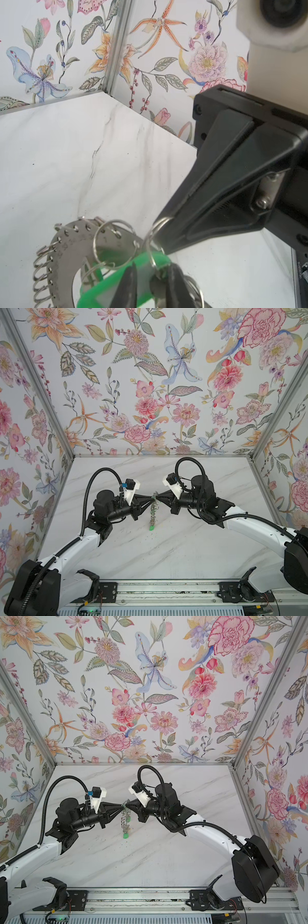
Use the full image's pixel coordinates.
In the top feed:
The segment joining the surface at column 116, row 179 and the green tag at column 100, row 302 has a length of 37.5cm.
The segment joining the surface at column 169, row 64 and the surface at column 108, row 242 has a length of 71.1cm.
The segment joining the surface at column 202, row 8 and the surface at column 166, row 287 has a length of 74.3cm.
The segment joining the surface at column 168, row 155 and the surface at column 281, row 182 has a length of 51.2cm.
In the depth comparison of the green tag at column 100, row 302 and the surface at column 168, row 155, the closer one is the green tag at column 100, row 302.
